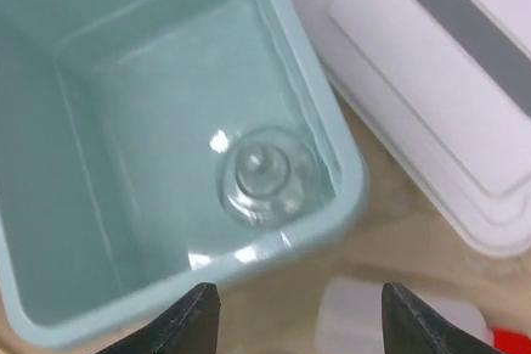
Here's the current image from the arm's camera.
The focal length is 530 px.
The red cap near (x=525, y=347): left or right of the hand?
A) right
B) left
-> A
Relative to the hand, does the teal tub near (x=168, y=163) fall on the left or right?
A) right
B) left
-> B
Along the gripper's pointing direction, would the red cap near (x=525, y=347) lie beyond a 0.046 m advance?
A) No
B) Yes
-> B
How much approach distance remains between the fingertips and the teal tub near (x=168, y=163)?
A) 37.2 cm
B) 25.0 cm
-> B
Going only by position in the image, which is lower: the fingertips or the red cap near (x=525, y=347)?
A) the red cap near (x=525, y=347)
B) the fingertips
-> A
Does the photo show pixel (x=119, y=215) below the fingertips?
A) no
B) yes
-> A
